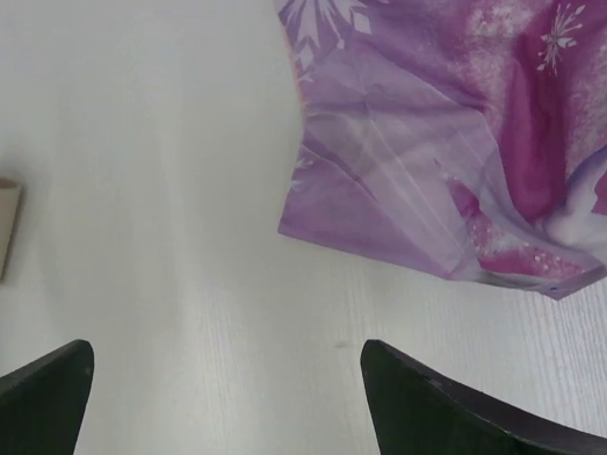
<question>To sit in the horizontal centre of the image, should the white snowflake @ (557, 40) move right or left?
(1) left
(2) right</question>
<answer>(1)</answer>
<question>Looking at this image, if the gripper moves 16 inches forward, will the fingertips travel beyond the white snowflake?
(1) Yes
(2) No</question>
<answer>(1)</answer>
